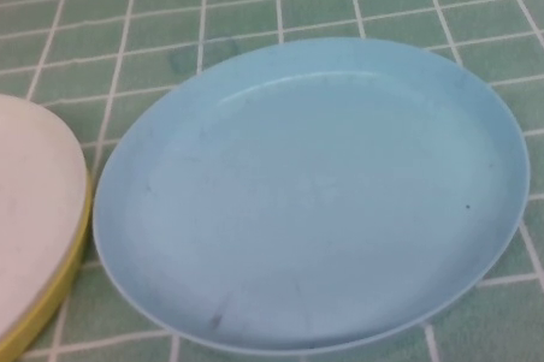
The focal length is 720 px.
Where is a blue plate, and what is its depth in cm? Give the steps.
Location: (313, 193)
Opposite edges: (95, 234), (529, 158)
Size in the image = sqrt((529 - 95)^2 + (234 - 158)^2) = 441 px
Physical size ≈ 19.0 cm
Depth = focal length * physical size / size in the image = 720 * 19.0 / 441 = 31.0 cm
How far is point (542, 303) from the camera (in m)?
0.284
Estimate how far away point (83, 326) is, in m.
0.293
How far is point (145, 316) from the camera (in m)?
0.294
